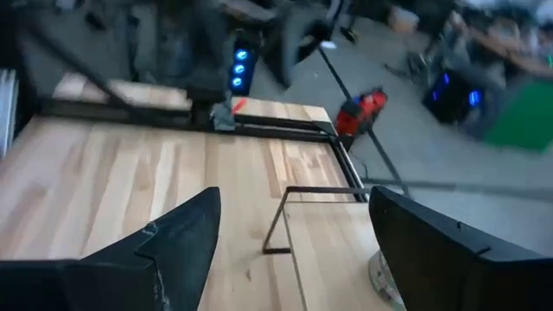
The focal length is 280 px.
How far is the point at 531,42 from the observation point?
2.93 meters

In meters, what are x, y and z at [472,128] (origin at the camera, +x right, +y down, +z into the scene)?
(2.203, -0.298, 3.122)

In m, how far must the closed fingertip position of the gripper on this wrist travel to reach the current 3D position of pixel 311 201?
0.34

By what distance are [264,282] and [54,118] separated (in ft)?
1.92

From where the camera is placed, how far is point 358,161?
2.30 metres

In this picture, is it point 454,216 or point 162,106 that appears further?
point 454,216

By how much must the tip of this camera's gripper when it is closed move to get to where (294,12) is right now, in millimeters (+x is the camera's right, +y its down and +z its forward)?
(6, -137, 125)

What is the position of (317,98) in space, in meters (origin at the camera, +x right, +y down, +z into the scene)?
(0.440, -0.578, 2.915)

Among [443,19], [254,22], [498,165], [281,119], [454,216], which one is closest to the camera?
[254,22]

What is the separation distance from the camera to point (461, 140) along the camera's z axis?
2.99 meters

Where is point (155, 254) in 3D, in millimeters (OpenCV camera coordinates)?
(-25, 21, 60)

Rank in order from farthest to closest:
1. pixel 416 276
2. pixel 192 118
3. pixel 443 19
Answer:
1. pixel 443 19
2. pixel 192 118
3. pixel 416 276

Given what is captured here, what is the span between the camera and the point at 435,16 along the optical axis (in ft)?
14.02

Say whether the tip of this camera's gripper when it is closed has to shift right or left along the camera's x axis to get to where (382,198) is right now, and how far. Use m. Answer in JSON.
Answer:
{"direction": "right", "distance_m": 0.026}

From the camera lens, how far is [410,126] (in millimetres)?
2949

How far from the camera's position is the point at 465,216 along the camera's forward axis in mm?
2079

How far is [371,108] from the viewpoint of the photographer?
7.852 ft

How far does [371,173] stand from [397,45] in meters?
3.38

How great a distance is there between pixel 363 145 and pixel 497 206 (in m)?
1.16

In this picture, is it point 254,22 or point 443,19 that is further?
point 443,19

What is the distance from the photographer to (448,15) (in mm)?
3936

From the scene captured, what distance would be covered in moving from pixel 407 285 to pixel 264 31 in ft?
0.77

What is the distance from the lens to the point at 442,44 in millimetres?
3624

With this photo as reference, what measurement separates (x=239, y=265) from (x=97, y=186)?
1.012ft

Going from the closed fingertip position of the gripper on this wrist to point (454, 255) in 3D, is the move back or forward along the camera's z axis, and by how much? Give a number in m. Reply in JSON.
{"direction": "back", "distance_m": 0.044}

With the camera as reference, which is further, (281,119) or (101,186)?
(281,119)

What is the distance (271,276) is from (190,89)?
0.43 metres
